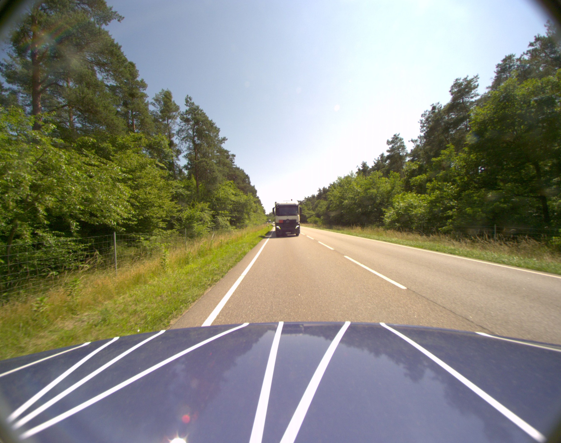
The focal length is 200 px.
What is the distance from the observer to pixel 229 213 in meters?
31.1

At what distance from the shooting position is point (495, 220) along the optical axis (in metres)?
12.6

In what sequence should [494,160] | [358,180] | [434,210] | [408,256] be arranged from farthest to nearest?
[358,180] → [434,210] → [494,160] → [408,256]

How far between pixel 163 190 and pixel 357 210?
25907 millimetres

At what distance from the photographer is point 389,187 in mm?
30400

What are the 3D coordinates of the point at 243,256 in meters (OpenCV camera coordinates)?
(-1.80, 1.55, 9.37)

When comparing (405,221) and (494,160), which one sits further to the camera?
(405,221)

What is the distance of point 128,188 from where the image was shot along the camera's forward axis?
11.7m

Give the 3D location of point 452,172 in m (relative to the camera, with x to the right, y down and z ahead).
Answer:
(14.45, -4.32, 16.64)

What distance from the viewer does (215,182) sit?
2903 cm

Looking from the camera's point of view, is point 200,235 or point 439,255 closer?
point 439,255

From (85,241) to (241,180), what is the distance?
4746 cm

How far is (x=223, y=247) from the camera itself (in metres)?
12.3

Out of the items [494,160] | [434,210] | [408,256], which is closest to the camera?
[408,256]

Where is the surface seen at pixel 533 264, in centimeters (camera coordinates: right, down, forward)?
(879, 142, 688)

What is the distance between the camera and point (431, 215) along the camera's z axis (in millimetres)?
15673

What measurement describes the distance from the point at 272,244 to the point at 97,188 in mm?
10302

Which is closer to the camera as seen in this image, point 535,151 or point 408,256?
point 408,256

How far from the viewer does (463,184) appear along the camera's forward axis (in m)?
18.1

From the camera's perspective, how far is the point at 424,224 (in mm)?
17718

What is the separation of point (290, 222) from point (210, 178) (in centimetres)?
1486

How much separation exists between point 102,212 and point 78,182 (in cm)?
110

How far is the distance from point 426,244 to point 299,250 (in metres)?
8.14
